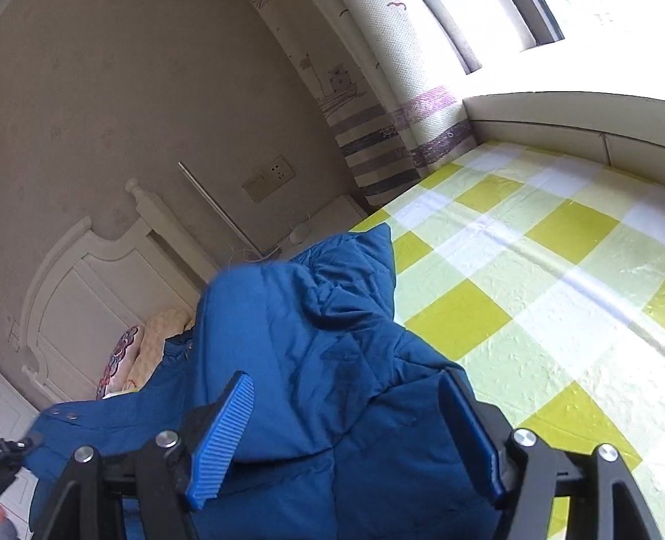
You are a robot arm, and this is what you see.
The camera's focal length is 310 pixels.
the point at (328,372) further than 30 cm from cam No
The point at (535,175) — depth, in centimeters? 23.9 cm
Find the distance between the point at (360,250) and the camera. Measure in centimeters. 26.8 cm
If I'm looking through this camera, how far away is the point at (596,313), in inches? 4.7 in
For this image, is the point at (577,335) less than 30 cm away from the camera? Yes
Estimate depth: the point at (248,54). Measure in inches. 32.2 in
